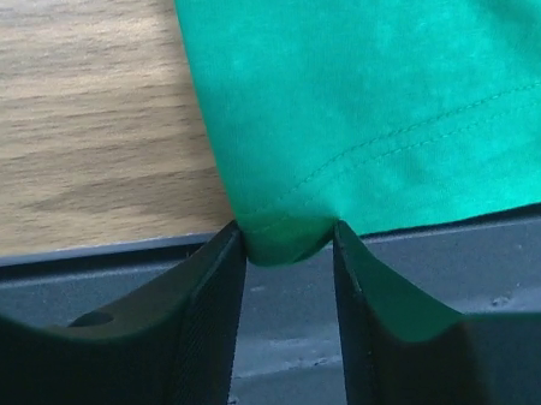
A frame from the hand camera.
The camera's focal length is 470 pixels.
Input: Report the depth value at the surface at column 327, row 130. Give it in centimeters.
Output: Approximately 13.7 centimetres.
Input: How far away from the viewer does the surface at column 308, row 190 sit (centimeters)?
Output: Approximately 14.4 centimetres.
Input: Find the distance between the surface at column 428, row 144 and the camera. Give it in centimeters.
Output: Approximately 14.2 centimetres.
Input: Work out how far the surface at column 459, row 192 is from the camera's viewpoint. Give it in centimeters.
Output: Approximately 15.6 centimetres.
Input: depth from camera for the surface at column 481, row 297
Give it in centimeters.
Output: Approximately 19.8 centimetres.
Input: how far away is the surface at column 122, row 315 from the camera in this shot
Give it in centimeters.
Output: Approximately 8.1 centimetres.
